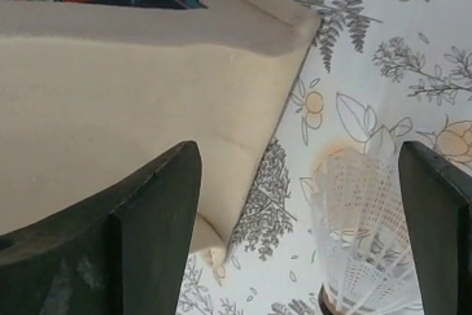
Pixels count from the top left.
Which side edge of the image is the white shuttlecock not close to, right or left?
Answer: Left
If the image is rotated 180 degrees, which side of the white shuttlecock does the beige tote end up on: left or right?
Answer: Right
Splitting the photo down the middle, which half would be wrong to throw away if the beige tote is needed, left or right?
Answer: Left
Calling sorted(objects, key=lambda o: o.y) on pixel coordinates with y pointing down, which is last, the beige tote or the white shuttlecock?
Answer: The white shuttlecock
